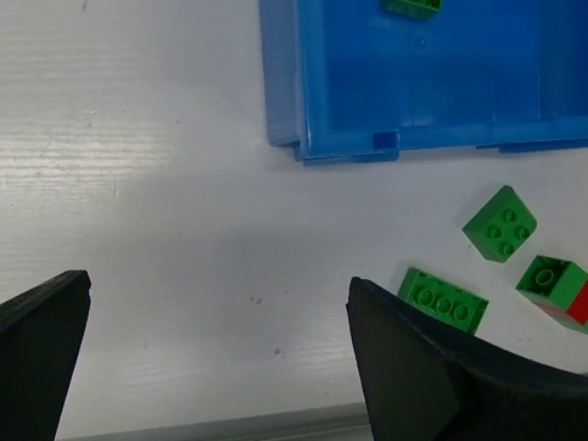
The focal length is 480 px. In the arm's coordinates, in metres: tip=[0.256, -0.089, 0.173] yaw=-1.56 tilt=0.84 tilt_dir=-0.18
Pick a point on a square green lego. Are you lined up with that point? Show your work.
Square green lego: at (553, 283)
Going straight down, the gripper lands at: (175, 243)
Offset right in the image ≈ 0.266 m
Offset up in the image ≈ -0.030 m
Image right, in the arm's axes = (cos(yaw), sin(yaw)) = (cos(-1.56), sin(-1.56)) = (0.011, -1.000)
Image up, in the arm's axes = (-sin(yaw), cos(yaw)) = (1.000, 0.011)
Move = offset right × image right + offset up × image up = 0.266 × (0.011, -1.000) + (-0.030) × (1.000, 0.011) = (-0.027, -0.266) m
Target = tip + move = (0.256, -0.089) + (-0.027, -0.266) = (0.229, -0.355) m
Distance to move = √((-0.027)² + (-0.266)²) = 0.267 m
Lined up (within 0.02 m)? 0.267 ≥ 0.02, so no
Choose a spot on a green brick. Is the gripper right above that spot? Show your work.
Green brick: at (504, 224)
Going straight down, the gripper lands at: (175, 243)
Offset right in the image ≈ 0.228 m
Offset up in the image ≈ 0.012 m
Image right, in the arm's axes = (cos(yaw), sin(yaw)) = (cos(-1.56), sin(-1.56)) = (0.011, -1.000)
Image up, in the arm's axes = (-sin(yaw), cos(yaw)) = (1.000, 0.011)
Move = offset right × image right + offset up × image up = 0.228 × (0.011, -1.000) + 0.012 × (1.000, 0.011) = (0.015, -0.228) m
Target = tip + move = (0.256, -0.089) + (0.015, -0.228) = (0.271, -0.317) m
Distance to move = √(0.015² + (-0.228)²) = 0.228 m
Lined up (within 0.02 m)? 0.228 ≥ 0.02, so no
